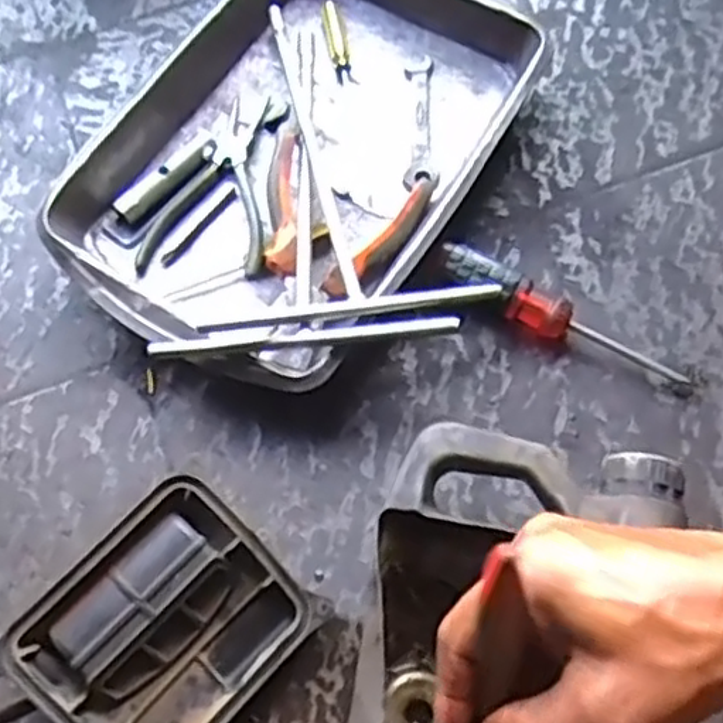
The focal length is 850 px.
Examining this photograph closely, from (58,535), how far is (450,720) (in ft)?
1.04

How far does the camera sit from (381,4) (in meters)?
0.67

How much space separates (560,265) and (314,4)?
293mm

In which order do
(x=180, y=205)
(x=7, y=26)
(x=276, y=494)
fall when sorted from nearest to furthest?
(x=276, y=494) → (x=180, y=205) → (x=7, y=26)

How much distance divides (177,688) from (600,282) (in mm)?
376

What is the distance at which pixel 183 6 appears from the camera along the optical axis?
0.70 m

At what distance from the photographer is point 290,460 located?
21.97 inches

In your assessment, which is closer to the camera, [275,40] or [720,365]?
[720,365]

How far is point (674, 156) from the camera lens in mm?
615

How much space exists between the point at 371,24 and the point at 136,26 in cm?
19.5

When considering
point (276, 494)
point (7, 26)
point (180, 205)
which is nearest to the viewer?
point (276, 494)

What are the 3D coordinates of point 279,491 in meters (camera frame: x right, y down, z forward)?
(-0.053, 0.083, 0.551)

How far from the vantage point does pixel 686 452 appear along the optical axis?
1.786 feet

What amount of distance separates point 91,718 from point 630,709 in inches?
12.71

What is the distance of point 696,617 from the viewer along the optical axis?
28.9cm

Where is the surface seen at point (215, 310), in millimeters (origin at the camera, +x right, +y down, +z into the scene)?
(-103, -36, 602)

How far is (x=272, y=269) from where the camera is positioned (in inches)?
23.23

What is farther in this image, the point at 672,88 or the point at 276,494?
the point at 672,88

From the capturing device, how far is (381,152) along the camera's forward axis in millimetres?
630

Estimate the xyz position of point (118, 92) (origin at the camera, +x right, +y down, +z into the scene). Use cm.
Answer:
(-19.2, -21.2, 66.9)

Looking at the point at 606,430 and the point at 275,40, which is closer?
the point at 606,430

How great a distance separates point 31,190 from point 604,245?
42.5 cm

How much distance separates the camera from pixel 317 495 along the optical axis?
550 mm
